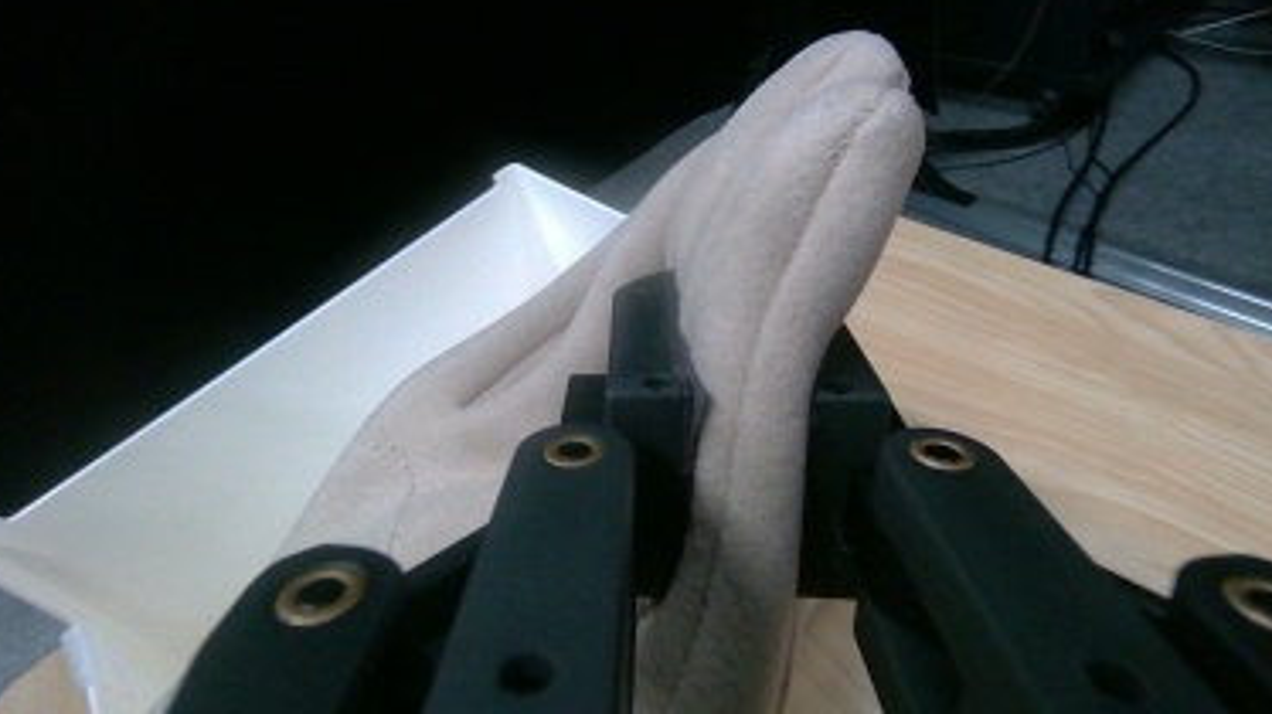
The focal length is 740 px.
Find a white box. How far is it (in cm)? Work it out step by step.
Pixel: (134, 552)
Opposite edges: (61, 618), (545, 180)
Apparent size = √((545 - 61)² + (618 - 180)²) = 653 px
Physical size ≈ 28.9 cm
Depth = focal length × physical size / apparent size = 740 × 28.9 / 653 = 32.8 cm
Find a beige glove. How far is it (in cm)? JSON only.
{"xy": [766, 215], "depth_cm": 8.5}
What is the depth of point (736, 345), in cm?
8.4
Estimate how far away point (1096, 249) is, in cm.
123.0
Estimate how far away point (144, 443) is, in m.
0.318
